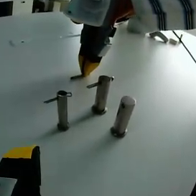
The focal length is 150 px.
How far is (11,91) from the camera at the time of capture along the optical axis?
267mm

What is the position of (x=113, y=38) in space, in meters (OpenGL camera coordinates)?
(0.067, 0.267, -0.644)

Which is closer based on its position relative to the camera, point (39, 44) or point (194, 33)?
point (39, 44)

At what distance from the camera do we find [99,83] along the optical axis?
22.6 centimetres

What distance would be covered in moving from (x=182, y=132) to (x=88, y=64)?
231mm

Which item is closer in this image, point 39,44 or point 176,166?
point 176,166

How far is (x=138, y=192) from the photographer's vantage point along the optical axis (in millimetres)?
159

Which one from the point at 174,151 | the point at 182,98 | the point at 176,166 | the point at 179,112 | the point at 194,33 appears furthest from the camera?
the point at 194,33

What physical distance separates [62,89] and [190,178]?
276mm

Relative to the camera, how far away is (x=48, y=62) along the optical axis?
37.5 cm

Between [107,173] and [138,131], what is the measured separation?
94 mm

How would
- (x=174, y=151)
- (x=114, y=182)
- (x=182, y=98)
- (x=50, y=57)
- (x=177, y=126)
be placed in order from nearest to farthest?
1. (x=114, y=182)
2. (x=174, y=151)
3. (x=177, y=126)
4. (x=182, y=98)
5. (x=50, y=57)

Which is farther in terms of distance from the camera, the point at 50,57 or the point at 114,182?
the point at 50,57

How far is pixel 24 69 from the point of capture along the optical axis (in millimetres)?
333

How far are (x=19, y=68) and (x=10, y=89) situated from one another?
0.293 feet

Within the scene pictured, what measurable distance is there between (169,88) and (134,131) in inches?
7.78

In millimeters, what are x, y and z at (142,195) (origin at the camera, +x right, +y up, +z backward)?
(49, -124, -156)

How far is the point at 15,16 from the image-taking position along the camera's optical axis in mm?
786

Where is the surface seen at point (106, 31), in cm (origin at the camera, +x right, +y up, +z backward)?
(1.2, 11.9, -25.4)

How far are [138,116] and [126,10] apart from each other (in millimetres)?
189

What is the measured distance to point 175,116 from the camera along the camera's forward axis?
281 mm

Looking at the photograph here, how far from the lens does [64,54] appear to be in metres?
0.43

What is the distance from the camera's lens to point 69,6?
210 mm
